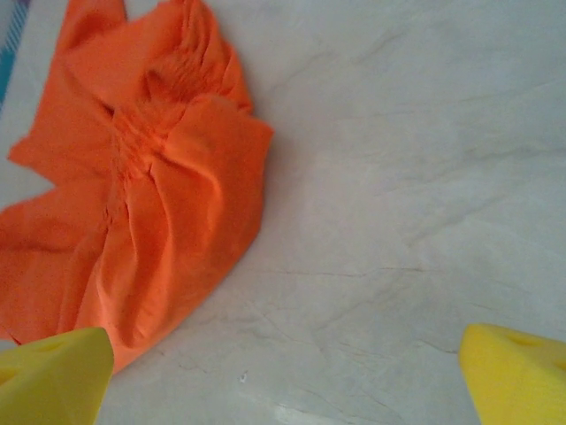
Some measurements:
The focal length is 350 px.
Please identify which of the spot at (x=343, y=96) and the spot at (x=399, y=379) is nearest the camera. spot at (x=399, y=379)
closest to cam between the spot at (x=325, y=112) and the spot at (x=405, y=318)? spot at (x=405, y=318)
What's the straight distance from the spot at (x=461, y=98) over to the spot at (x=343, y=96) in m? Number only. 0.084
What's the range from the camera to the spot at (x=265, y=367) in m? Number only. 0.270
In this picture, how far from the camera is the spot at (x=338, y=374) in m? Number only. 0.244
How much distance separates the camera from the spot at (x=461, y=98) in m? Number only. 0.233
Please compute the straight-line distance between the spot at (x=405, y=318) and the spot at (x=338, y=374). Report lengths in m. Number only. 0.063
